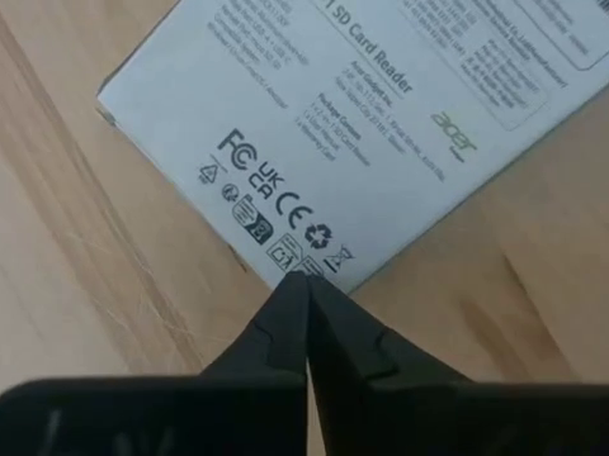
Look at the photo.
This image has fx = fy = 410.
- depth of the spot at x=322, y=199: 9.6 cm.
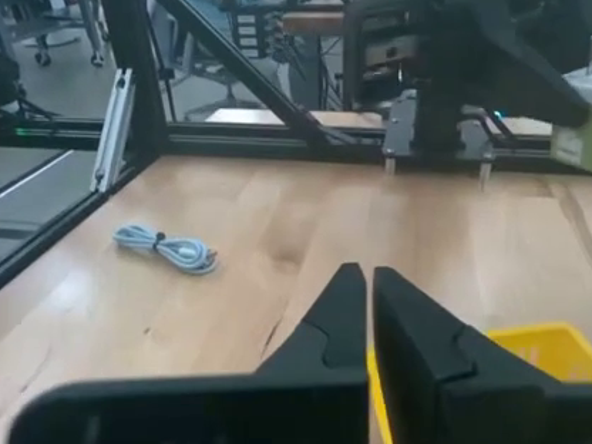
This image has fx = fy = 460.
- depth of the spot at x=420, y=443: 7.0 cm.
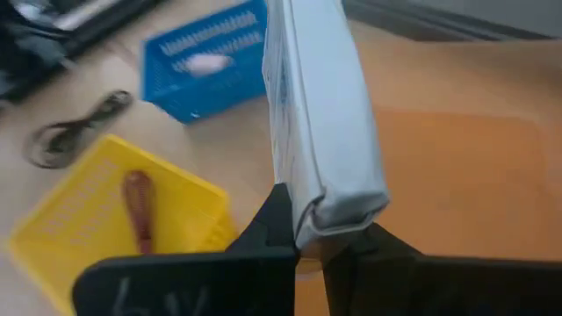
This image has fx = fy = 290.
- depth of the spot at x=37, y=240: 22.4 cm.
